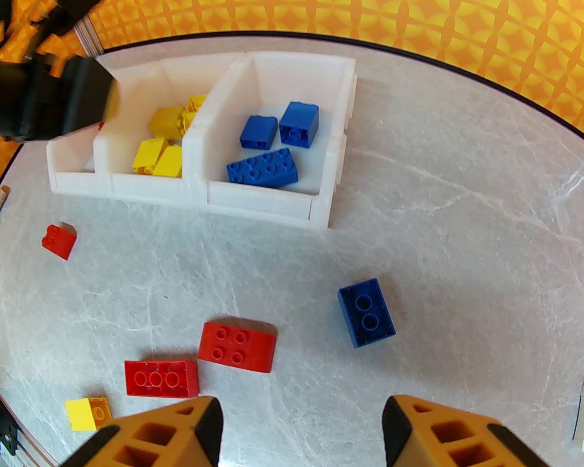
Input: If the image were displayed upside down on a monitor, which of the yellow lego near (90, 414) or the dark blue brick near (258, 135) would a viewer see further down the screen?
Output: the dark blue brick
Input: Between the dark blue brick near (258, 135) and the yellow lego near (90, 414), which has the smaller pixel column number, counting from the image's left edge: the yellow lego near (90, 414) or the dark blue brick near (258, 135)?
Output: the yellow lego
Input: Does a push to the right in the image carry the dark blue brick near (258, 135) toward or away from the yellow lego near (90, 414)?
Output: away from
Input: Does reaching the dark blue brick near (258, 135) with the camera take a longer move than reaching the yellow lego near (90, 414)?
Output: yes
